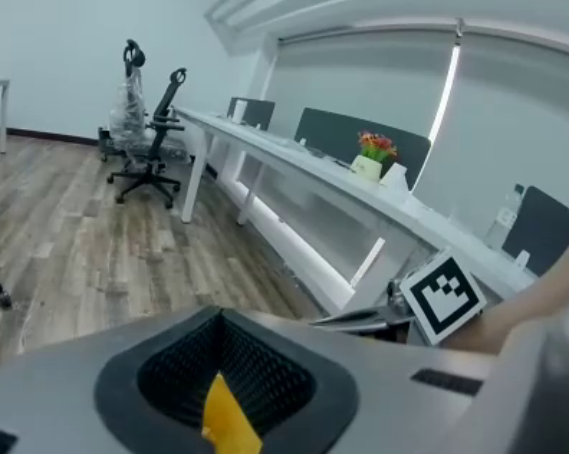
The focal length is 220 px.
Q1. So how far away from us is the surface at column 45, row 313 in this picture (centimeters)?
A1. The surface at column 45, row 313 is at a depth of 46cm.

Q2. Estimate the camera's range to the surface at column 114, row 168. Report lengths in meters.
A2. The camera is separated from the surface at column 114, row 168 by 1.65m.

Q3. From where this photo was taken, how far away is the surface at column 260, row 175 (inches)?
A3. From the lens, the surface at column 260, row 175 is about 64in away.

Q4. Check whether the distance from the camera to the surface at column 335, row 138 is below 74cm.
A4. No.

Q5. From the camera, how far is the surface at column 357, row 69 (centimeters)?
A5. From the lens, the surface at column 357, row 69 is about 137cm away.

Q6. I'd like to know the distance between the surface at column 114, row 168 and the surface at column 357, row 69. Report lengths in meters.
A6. Measured in 3D, the distance from the surface at column 114, row 168 to the surface at column 357, row 69 is 2.31m.

